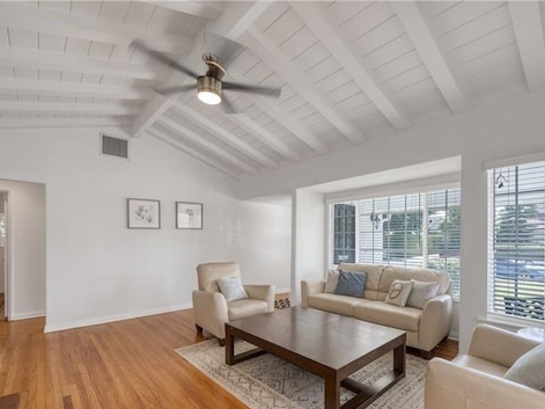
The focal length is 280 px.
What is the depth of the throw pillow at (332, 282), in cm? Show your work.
Edge pixels: (334, 268), (329, 293)
Actual size ≈ 39.8 cm
Size in the image = sqrt((334 - 329)^2 + (293 - 268)^2) = 25 px
Distance = focal length * actual size / size in the image = 280 * 39.8 / 25 = 445.8 cm
